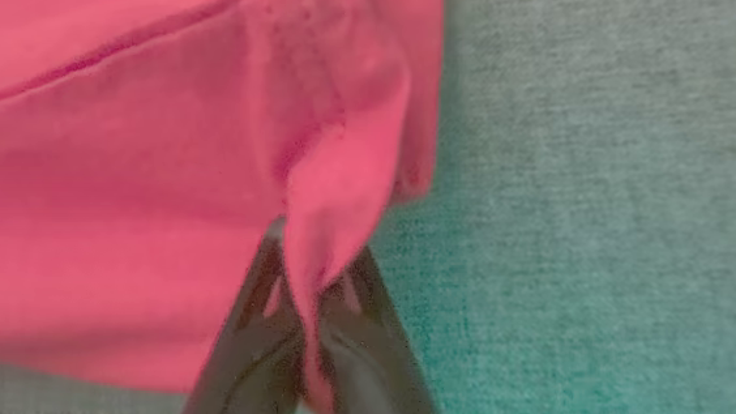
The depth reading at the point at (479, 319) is 11.8 cm.
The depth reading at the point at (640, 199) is 11.9 cm.
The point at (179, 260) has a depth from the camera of 12.3 cm.
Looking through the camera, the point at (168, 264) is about 12.3 cm away.
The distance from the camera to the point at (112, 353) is 12.4 cm.
